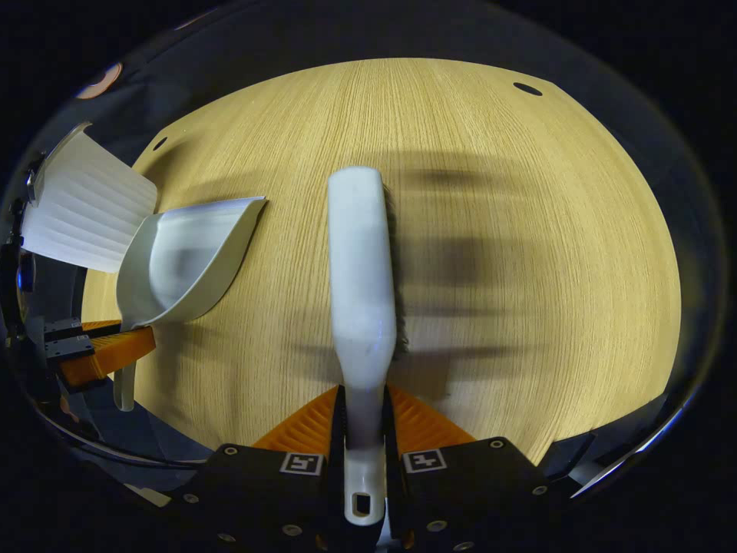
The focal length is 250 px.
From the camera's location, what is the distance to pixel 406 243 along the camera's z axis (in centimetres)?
17.1

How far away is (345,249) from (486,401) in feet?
0.47

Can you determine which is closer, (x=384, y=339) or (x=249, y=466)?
(x=249, y=466)

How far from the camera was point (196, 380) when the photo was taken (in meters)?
0.18

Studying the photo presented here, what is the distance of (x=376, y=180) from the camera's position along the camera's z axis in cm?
13.4

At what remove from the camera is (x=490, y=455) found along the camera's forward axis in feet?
0.19

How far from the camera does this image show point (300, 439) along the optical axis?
7.9 centimetres

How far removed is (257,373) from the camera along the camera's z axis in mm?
169

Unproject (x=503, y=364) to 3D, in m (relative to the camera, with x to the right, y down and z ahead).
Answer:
(0.092, 0.063, 0.142)

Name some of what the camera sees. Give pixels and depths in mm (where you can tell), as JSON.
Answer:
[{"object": "bin", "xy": [84, 211]}, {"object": "small broom", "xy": [361, 276], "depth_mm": 118}, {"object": "dustpan", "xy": [183, 256]}]

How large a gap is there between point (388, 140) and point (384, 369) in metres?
0.20

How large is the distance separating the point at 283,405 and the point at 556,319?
0.705 feet

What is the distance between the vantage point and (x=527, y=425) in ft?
0.41

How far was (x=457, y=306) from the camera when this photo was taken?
0.512ft

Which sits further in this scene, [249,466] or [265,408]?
[265,408]

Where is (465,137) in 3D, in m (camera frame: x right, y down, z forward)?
(0.089, -0.143, 0.183)

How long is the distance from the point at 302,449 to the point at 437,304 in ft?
0.41

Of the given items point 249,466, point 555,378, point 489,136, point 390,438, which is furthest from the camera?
point 489,136
